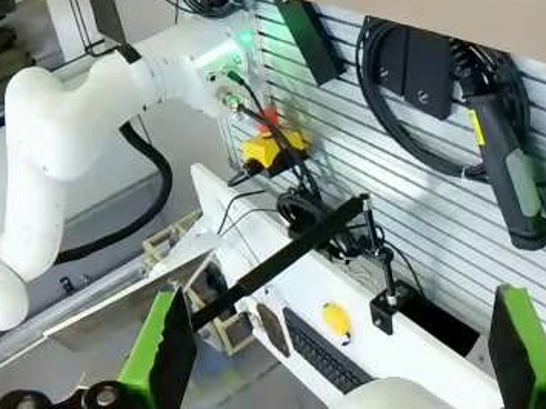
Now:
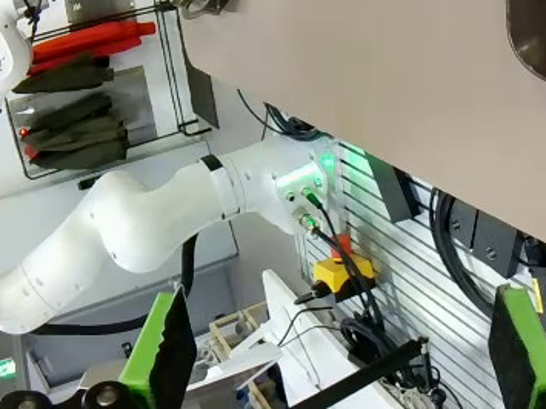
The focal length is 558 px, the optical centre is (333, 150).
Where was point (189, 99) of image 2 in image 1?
[94, 19]
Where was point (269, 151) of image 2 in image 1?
[184, 33]
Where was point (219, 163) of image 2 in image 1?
[135, 53]
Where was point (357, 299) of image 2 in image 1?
[291, 173]
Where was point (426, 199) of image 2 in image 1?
[351, 54]
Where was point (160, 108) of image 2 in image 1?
[65, 33]
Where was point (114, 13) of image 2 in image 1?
out of view
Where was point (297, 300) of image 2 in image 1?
[229, 183]
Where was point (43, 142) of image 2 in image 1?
out of view
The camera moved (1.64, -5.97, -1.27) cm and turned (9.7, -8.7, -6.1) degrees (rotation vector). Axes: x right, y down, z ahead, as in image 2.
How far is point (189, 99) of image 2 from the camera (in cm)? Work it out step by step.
Match in image 1: (94, 19)
Lens distortion: too large to triangulate
Estimated depth ≈ 493.5 cm
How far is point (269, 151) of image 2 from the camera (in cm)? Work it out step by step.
Match in image 1: (184, 33)
Lens distortion: too large to triangulate
Estimated depth ≈ 96.6 cm
